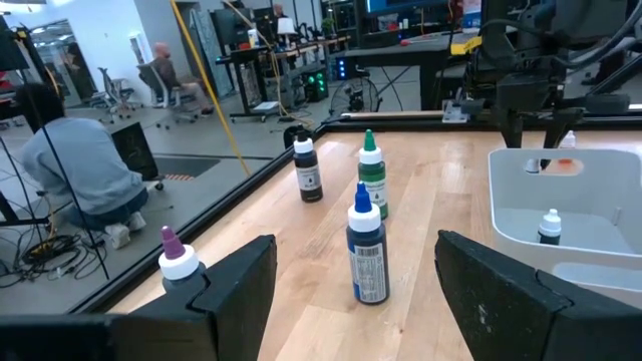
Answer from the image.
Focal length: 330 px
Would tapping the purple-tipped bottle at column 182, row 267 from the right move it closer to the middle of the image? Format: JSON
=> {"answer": "no"}
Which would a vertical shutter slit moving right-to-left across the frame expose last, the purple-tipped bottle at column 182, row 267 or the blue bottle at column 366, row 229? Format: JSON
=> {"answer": "the purple-tipped bottle"}
